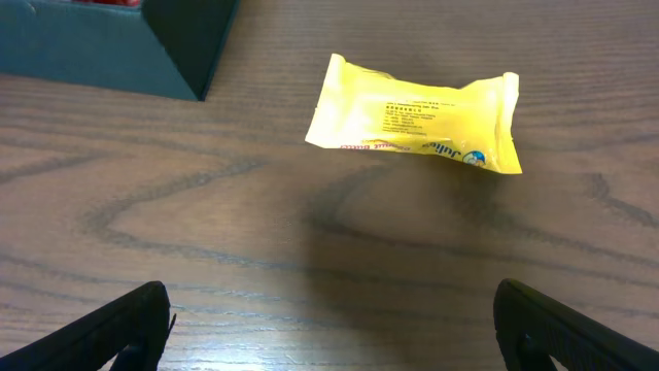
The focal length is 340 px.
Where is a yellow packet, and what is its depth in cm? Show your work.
Location: (383, 113)
Endpoints: (320, 96), (510, 123)
Apparent size = sqrt((510 - 320)**2 + (123 - 96)**2) = 192 px
Actual size ~ 11.9 cm
Depth = focal length * actual size / apparent size = 340 * 11.9 / 192 = 21.1 cm
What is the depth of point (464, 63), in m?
0.240
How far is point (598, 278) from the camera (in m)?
0.190
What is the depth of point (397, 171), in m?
0.213
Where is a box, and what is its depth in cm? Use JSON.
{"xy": [145, 47], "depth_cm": 18.7}
